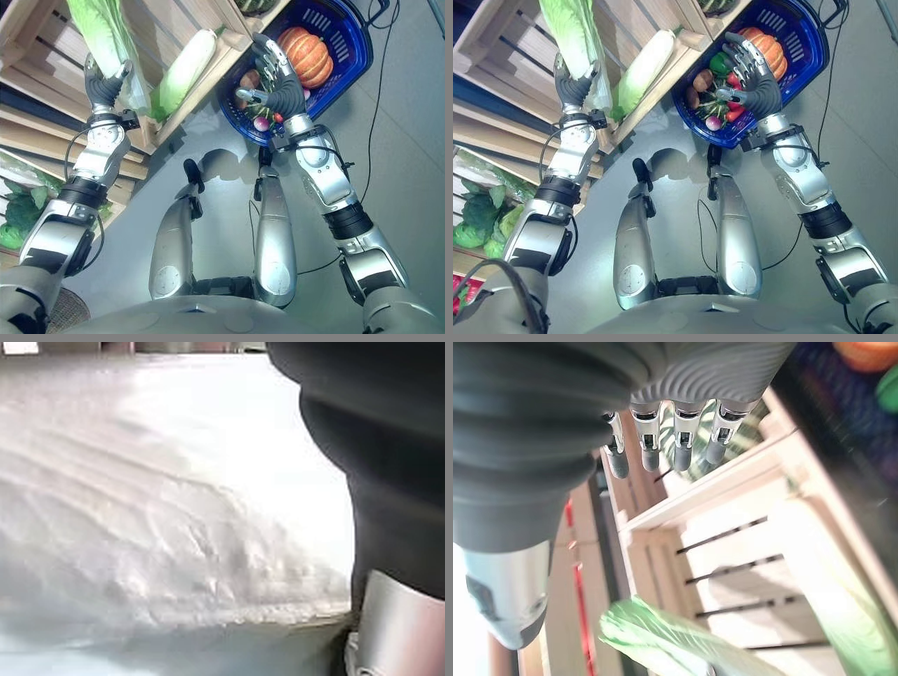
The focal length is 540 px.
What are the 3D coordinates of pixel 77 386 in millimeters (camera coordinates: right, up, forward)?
(-28, 24, 104)

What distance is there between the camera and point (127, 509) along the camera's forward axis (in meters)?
0.10

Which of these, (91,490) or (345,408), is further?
(91,490)

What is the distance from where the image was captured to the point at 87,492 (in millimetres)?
99

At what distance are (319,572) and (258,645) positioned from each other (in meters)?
0.02

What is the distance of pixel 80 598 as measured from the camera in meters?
0.09

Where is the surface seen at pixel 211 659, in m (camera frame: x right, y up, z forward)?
(-0.002, -0.027, 0.097)

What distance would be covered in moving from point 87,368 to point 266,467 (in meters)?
0.04

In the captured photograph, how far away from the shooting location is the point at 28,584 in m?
0.09

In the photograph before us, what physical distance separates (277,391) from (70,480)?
1.95 inches

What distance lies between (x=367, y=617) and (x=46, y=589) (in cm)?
5.2

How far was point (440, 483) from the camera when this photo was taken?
0.06 metres

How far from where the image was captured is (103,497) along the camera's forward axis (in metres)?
0.10

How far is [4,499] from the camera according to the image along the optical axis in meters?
0.09

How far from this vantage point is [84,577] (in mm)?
91

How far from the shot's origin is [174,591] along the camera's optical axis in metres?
0.10

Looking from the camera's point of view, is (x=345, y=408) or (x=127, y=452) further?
(x=127, y=452)

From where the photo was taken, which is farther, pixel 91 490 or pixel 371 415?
pixel 91 490

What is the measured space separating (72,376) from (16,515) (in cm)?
3.1

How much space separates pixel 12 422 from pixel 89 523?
0.03m

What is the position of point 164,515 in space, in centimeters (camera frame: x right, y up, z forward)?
(-1.1, -0.1, 10.1)
